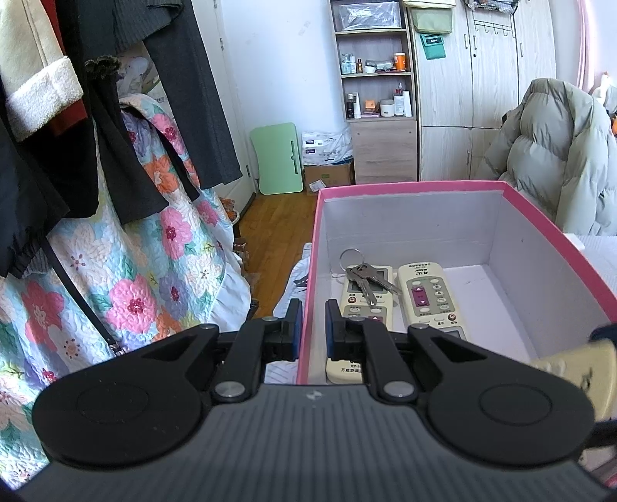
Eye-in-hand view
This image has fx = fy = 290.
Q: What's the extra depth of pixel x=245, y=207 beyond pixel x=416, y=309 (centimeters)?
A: about 196.1 cm
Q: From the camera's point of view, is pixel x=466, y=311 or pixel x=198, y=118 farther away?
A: pixel x=198, y=118
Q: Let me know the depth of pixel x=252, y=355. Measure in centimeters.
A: about 7.4 cm
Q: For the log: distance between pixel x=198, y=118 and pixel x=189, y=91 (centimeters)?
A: about 8.9 cm
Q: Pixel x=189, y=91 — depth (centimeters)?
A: about 70.2 cm
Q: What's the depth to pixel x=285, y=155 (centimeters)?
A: about 224.8 cm
